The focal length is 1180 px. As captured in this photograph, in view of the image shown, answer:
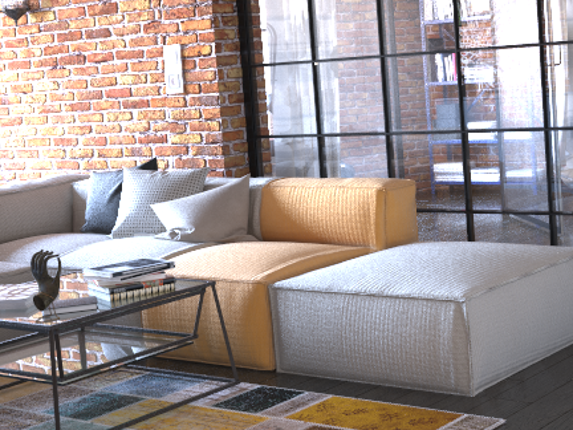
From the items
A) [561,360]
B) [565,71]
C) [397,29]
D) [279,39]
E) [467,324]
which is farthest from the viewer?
[279,39]

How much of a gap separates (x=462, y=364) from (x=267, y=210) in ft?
5.56

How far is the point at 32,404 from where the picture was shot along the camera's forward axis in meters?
4.39

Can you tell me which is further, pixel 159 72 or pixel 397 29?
pixel 159 72

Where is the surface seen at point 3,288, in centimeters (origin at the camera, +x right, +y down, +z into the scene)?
(-102, 26, 435)

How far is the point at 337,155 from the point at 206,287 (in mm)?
1772

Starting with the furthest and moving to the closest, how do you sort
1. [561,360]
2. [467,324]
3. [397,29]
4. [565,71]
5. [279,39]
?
[279,39]
[397,29]
[565,71]
[561,360]
[467,324]

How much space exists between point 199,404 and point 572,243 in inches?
74.8

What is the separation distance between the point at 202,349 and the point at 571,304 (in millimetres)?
1470

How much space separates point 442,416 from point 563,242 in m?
1.62

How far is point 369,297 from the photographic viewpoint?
13.9 ft

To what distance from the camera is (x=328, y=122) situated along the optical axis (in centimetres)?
591

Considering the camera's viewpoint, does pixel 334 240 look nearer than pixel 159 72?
Yes

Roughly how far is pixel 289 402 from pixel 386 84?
205 cm

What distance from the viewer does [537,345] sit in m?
4.37

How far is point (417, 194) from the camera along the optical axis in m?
5.62

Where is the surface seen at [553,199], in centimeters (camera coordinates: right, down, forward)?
(119, -7, 516)

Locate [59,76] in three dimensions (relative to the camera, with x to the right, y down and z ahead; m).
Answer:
(-1.31, -0.80, 6.85)

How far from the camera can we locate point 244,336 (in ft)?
15.1

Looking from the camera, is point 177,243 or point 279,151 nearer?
point 177,243

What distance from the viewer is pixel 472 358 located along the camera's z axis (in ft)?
13.2

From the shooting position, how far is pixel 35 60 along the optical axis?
698 centimetres

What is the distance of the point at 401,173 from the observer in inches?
223
